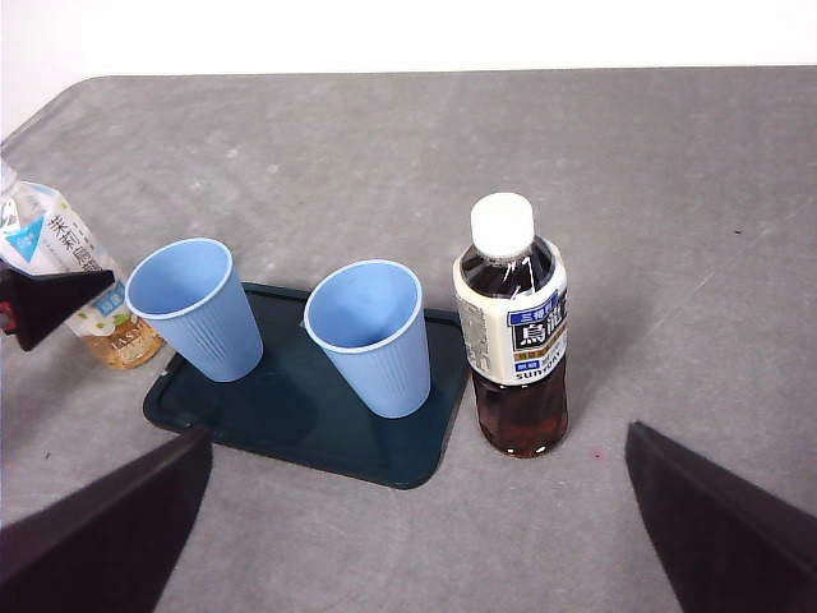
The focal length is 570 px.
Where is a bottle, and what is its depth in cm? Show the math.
Position in the image: (508, 275)
Endpoints: (463, 325), (566, 324)
Size in the image = √((566 − 463)² + (325 − 324)²) = 103 px
Real size ≈ 5.8 cm
Distance = focal length × real size / size in the image = 570 × 5.8 / 103 = 32.1 cm
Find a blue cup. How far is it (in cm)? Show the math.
Position in the image: (185, 290)
Endpoints: (151, 254), (262, 353)
Size in the image = √((262 − 151)² + (353 − 254)²) = 149 px
Real size ≈ 12.2 cm
Distance = focal length × real size / size in the image = 570 × 12.2 / 149 = 46.7 cm
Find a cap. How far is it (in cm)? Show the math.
Position in the image: (501, 216)
Endpoints: (502, 193), (502, 257)
Size in the image = 257 − 193 = 64 px
Real size ≈ 3.3 cm
Distance = focal length × real size / size in the image = 570 × 3.3 / 64 = 29.4 cm
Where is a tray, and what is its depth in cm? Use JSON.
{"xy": [294, 411], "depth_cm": 47.1}
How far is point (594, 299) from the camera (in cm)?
49.8
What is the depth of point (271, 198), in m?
0.673
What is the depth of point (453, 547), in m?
0.385
